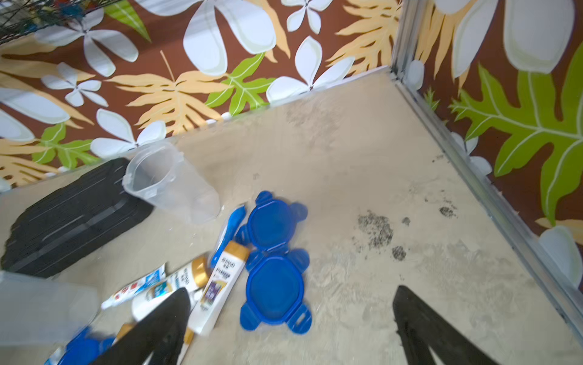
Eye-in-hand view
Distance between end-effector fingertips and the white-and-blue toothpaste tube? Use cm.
37.5
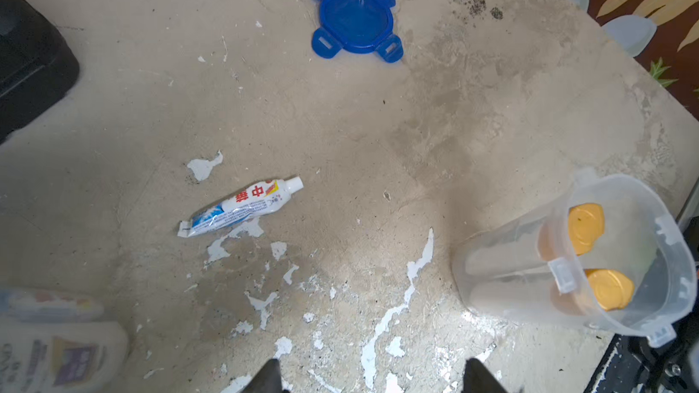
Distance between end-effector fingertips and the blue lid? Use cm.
36.5
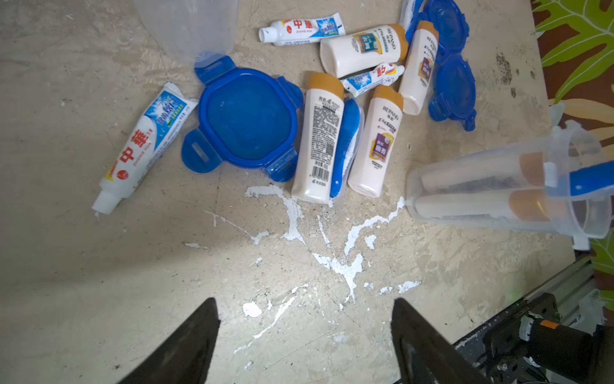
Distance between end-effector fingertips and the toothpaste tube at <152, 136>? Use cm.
15.9
